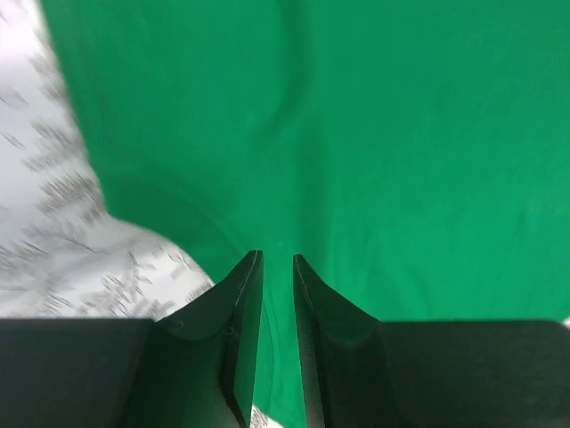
[request] Find the left/right offset of the green cloth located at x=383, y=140 relative to the tips of the gripper. Roughly is fine.
[reply] 6 cm to the right
[request] The green cloth: still ahead of the fingertips after they advance 11 cm in the direction they face? Yes or no?
[reply] No
